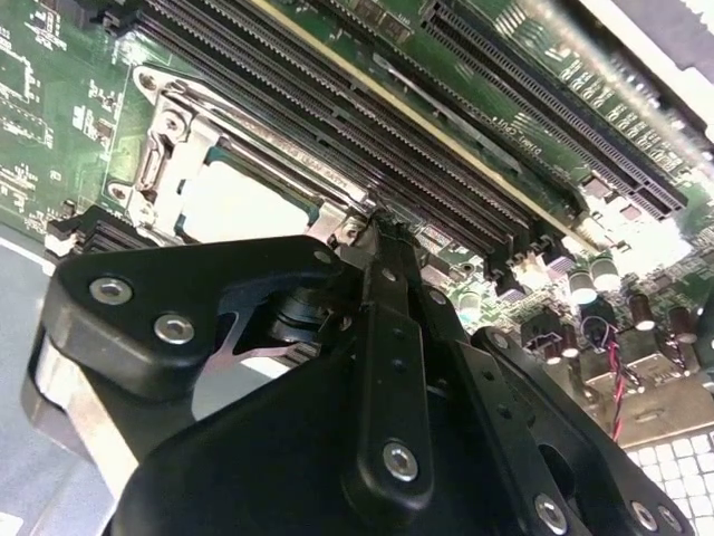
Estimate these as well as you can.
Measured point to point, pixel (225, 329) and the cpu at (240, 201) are 74 millimetres apart.
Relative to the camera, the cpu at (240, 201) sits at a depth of 156 millimetres.
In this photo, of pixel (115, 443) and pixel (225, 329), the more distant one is pixel (225, 329).
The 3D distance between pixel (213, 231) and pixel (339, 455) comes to 122 millimetres.
